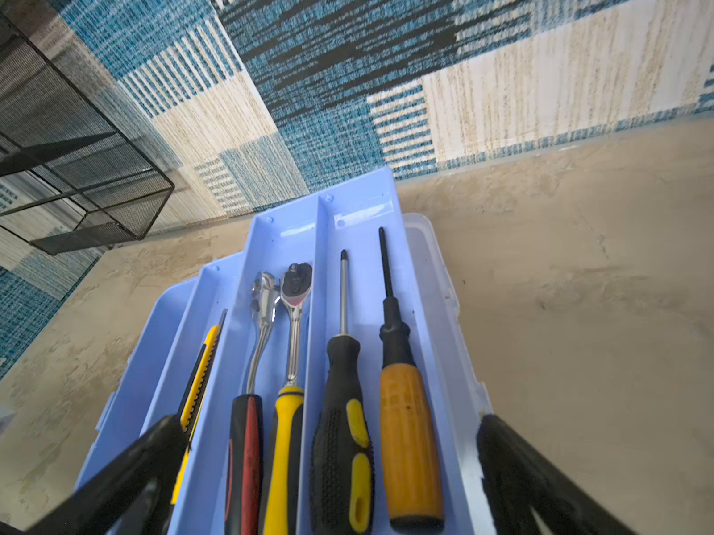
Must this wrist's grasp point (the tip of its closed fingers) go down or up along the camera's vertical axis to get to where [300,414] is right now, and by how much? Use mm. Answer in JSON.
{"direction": "down", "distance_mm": 19}

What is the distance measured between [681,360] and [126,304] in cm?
69.3

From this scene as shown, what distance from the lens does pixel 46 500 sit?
31.9 cm

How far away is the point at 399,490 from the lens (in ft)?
0.376

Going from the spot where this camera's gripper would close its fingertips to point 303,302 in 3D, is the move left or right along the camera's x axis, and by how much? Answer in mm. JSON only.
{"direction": "left", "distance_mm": 28}

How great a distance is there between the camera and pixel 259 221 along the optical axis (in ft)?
0.858

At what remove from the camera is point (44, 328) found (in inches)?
22.99

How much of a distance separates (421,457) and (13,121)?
84.1cm

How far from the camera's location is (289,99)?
407 millimetres

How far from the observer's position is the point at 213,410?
6.19 inches

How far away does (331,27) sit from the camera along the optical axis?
34.0 cm

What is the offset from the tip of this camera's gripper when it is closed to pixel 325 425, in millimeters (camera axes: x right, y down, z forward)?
(-5, 16, 39)

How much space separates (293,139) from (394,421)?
418 millimetres

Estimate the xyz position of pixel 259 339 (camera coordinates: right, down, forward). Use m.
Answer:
(-0.065, 0.045, 0.196)

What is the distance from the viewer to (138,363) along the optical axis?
25.7 cm

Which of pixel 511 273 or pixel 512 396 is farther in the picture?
pixel 511 273

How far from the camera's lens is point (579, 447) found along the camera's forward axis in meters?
0.203

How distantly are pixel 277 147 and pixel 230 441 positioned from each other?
1.359 ft

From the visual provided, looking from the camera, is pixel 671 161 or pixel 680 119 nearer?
pixel 671 161

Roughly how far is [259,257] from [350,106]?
260 millimetres

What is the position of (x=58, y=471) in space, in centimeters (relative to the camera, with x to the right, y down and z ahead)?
(-36.4, 23.3, 33.8)

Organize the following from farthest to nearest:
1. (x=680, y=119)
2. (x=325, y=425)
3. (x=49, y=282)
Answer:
(x=49, y=282), (x=680, y=119), (x=325, y=425)

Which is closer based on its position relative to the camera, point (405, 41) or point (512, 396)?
point (512, 396)

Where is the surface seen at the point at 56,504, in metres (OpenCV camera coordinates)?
(-0.338, 0.249, 0.312)

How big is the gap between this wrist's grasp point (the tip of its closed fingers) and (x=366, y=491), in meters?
0.043

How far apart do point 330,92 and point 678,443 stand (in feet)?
1.408

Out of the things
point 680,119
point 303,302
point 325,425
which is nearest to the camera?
point 325,425
